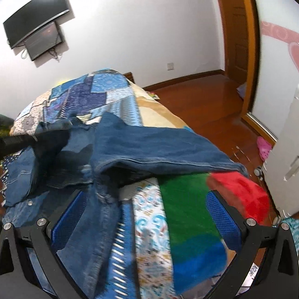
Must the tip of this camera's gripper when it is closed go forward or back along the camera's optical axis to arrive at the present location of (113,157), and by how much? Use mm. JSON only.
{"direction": "forward", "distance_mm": 56}

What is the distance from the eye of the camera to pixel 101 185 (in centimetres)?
19.4

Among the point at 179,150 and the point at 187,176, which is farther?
the point at 179,150

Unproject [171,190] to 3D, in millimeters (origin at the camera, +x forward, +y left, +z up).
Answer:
(217, -36, -65)

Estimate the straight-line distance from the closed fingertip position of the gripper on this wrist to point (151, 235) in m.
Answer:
0.088

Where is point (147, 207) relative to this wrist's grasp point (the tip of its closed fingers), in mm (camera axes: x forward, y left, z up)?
(74, 0, -49)

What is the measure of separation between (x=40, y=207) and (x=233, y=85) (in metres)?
2.077

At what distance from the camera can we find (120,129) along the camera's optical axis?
288 millimetres

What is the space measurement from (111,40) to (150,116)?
4.388ft

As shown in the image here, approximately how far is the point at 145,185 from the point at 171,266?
5.32 inches

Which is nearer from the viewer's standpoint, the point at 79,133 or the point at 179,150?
the point at 179,150

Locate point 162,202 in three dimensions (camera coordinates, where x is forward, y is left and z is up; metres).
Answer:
(0.204, -0.019, -0.081)

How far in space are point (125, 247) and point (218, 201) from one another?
0.141m

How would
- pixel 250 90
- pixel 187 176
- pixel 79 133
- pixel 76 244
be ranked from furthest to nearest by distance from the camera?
1. pixel 250 90
2. pixel 79 133
3. pixel 187 176
4. pixel 76 244

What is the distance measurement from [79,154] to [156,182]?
0.213 m

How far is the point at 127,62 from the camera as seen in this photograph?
1.354 metres

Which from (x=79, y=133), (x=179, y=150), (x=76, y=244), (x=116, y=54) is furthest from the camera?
(x=116, y=54)

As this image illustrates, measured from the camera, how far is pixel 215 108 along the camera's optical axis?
122.2 centimetres

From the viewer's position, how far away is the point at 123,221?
192mm

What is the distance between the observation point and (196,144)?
0.295 meters

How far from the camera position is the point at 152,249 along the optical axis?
0.503ft

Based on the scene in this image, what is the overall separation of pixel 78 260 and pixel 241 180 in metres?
0.301

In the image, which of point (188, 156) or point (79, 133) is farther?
point (79, 133)

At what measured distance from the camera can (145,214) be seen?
0.640ft

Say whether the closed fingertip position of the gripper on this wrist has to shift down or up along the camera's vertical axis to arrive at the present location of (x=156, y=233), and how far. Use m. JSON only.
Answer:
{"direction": "down", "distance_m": 0.076}

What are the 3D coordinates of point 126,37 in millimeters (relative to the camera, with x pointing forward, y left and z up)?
(1131, 236, 1186)

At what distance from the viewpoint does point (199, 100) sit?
4.476 feet
